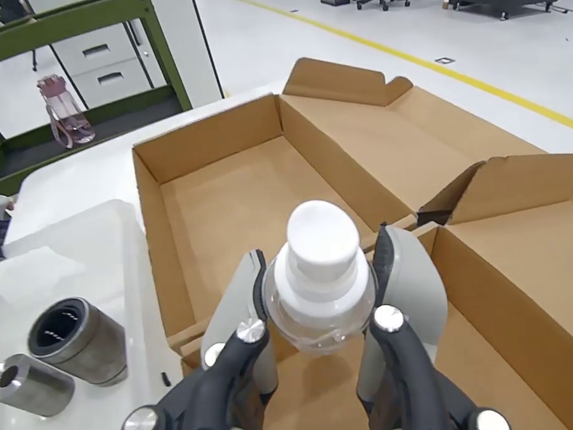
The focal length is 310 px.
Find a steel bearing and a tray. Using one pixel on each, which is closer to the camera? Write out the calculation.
Steel bearing: pixel (78, 342), depth: about 22.1 cm
Tray: pixel (91, 226), depth: about 27.1 cm
Compare the depths: 22.1 < 27.1
Closer: steel bearing
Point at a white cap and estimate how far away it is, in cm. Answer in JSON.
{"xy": [321, 286], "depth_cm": 9.0}
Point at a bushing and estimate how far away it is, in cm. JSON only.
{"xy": [29, 386], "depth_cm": 22.9}
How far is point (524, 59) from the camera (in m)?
2.133
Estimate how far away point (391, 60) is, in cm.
230.6
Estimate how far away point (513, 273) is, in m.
0.207
